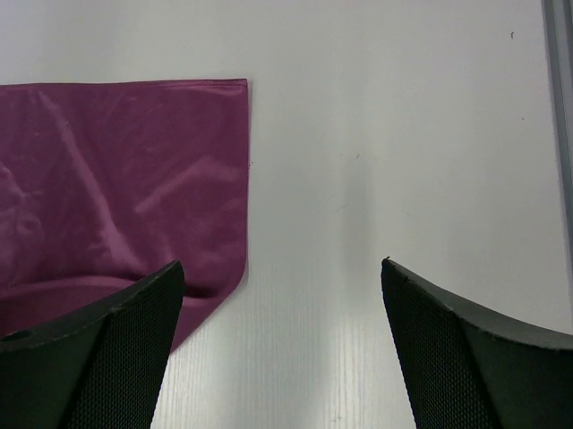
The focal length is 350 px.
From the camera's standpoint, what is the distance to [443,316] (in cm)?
9.0

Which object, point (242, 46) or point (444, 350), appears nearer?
point (444, 350)

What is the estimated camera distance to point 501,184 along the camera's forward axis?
1.032 ft

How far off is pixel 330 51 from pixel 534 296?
29.3 cm

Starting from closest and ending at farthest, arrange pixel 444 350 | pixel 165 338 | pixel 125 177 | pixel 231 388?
1. pixel 444 350
2. pixel 165 338
3. pixel 231 388
4. pixel 125 177

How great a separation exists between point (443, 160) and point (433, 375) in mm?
268

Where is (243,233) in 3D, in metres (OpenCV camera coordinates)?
(-0.038, 0.017, 0.328)

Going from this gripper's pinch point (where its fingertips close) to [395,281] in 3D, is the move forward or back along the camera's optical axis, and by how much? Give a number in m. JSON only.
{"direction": "back", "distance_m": 0.021}

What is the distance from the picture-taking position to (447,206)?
1.036 feet

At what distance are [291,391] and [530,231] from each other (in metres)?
0.25

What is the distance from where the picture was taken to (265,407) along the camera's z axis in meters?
0.30

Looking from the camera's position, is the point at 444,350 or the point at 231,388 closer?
the point at 444,350

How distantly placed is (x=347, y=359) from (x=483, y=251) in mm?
153

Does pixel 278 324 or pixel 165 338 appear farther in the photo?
pixel 278 324

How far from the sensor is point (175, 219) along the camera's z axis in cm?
33.7

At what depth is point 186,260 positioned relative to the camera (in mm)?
330

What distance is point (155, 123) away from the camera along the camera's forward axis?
353mm

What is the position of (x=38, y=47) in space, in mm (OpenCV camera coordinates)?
(-271, -184, 380)

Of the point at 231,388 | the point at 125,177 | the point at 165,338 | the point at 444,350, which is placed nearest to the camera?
the point at 444,350

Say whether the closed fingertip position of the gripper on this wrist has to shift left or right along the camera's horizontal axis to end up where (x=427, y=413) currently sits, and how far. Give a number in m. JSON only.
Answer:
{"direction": "right", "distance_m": 0.043}

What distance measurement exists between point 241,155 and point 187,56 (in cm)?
12.5

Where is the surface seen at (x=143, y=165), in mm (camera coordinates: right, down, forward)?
(-140, -49, 347)

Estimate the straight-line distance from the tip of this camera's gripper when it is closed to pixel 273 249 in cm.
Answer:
17.5

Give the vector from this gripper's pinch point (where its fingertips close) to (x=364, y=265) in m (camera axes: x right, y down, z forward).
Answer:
(0.074, 0.025, 0.165)

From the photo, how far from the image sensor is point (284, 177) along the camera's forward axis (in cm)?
33.4

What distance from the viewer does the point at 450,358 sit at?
0.09m

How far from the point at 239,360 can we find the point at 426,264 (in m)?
0.19
